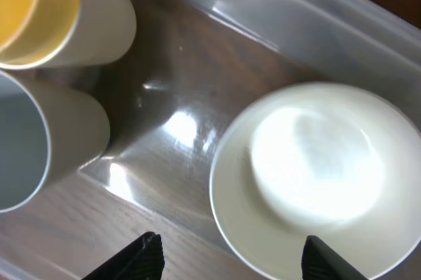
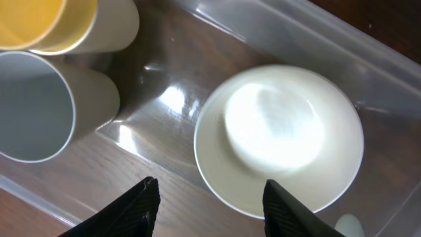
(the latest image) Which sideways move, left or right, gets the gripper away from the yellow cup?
right

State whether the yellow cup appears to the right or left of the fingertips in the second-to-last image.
left

